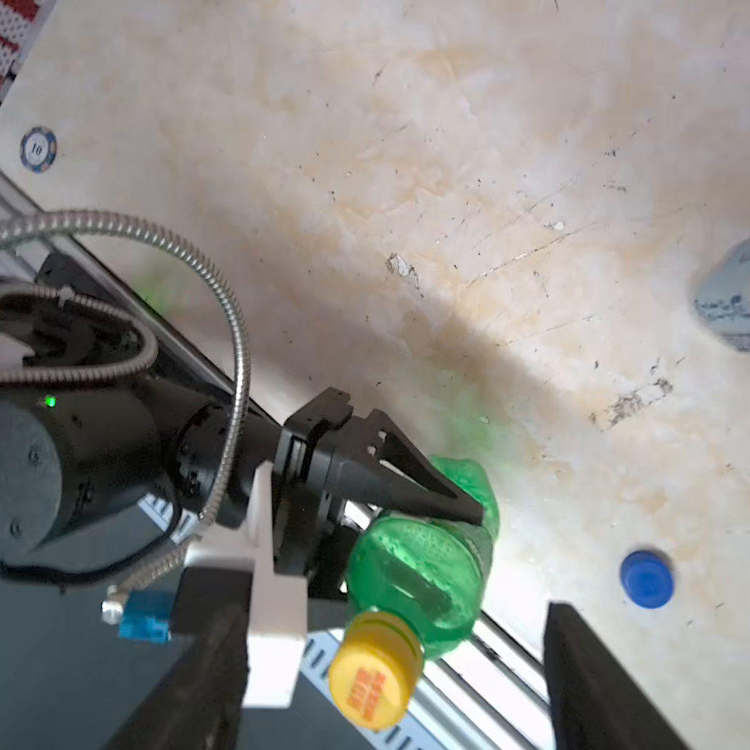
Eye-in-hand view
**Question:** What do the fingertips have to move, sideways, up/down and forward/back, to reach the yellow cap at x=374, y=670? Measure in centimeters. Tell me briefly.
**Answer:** Looks like 0.9 centimeters left, 7.7 centimeters down and 4.6 centimeters forward.

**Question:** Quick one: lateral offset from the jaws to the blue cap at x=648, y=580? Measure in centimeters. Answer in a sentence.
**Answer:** It's 16.7 centimeters right.

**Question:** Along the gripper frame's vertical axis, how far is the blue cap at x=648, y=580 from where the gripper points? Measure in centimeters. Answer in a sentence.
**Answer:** In the gripper's frame, the vertical correction needed to align with the blue cap at x=648, y=580 is 18.8 centimeters down.

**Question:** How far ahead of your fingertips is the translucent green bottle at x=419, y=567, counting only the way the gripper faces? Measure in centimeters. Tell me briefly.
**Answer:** Around 9.3 centimeters to go.

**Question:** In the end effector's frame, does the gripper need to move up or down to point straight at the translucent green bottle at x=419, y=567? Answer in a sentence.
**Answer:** For pointing at the translucent green bottle at x=419, y=567, the required vertical shift in the gripper's own frame is down.

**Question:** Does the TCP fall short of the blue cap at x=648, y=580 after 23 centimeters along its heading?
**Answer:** No

